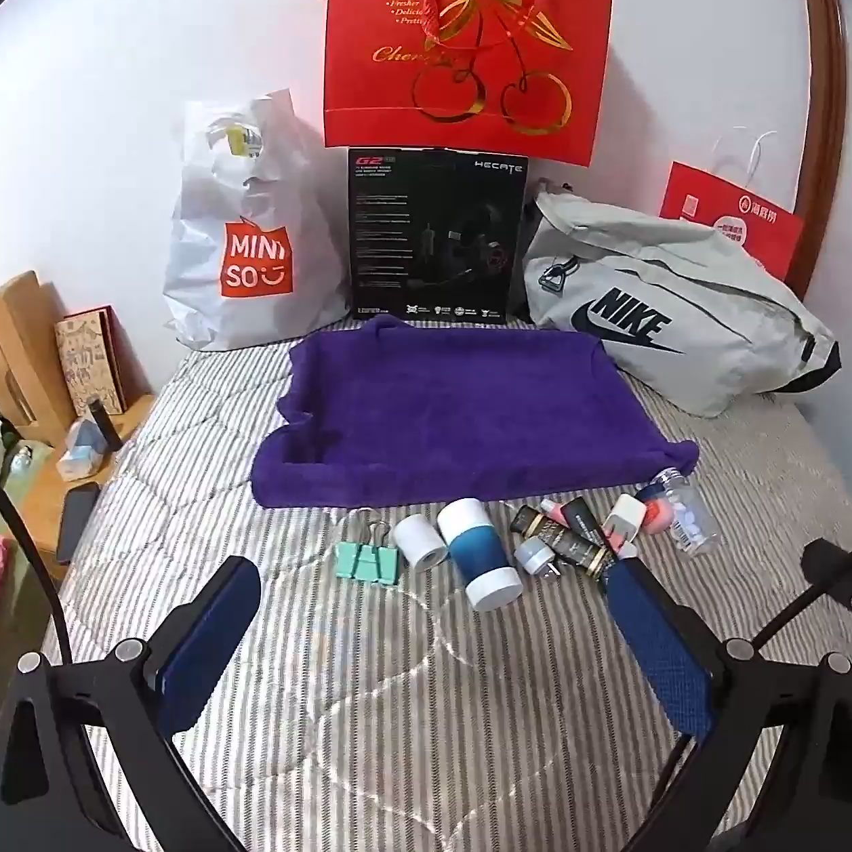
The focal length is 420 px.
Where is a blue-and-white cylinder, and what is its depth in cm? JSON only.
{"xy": [480, 554], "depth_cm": 26.0}
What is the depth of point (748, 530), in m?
0.309
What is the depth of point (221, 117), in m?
0.274
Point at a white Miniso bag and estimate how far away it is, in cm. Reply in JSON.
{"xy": [244, 241], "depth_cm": 37.3}
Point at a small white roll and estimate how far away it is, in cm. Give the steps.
Location: (419, 540)
Edges: (404, 519), (435, 565)
Size in pixels = √((435 − 404)² + (565 − 519)²) = 55 px
Real size ≈ 3.9 cm
Depth = focal length × real size ÷ size in pixels = 420 × 3.9 ÷ 55 = 29.8 cm
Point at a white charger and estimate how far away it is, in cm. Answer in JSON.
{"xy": [625, 522], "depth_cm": 29.1}
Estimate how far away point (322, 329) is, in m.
0.516
